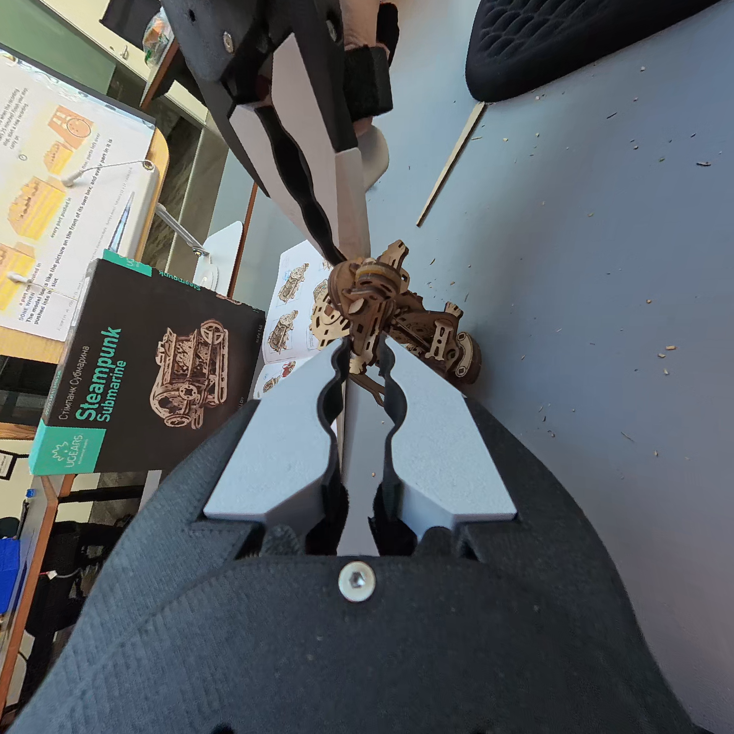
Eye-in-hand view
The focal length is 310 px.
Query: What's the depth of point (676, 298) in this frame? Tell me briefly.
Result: 0.151 m from the camera.
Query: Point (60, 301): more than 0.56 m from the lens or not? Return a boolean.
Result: false
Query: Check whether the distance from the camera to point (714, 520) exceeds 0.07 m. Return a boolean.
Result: true
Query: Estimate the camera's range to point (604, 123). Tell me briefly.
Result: About 0.189 m from the camera.
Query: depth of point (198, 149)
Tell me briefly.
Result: About 3.774 m from the camera.
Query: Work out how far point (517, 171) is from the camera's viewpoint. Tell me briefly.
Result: Roughly 0.218 m.
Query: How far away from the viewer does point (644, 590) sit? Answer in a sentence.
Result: The camera is 0.137 m from point (644, 590).
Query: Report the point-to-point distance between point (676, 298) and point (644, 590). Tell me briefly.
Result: Estimated: 0.137 m.
